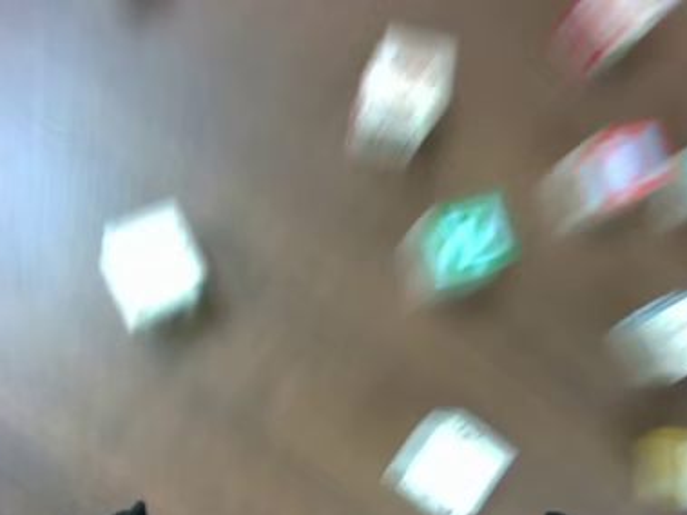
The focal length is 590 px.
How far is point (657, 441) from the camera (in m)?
0.270
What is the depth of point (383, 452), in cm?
25.0
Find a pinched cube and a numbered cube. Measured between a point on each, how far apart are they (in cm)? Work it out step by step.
Pinched cube: pixel (459, 247), depth ≈ 23.6 cm
Numbered cube: pixel (406, 84), depth ≈ 24.1 cm
Difference in the image plane ≈ 7.1 cm
Depth difference = 24.1 − 23.6 = 0.5 cm
Straight-line distance = √(difference in the image plane² + depth difference²) = √(7.1² + 0.5²) = 7.1 cm
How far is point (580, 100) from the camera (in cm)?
29.0
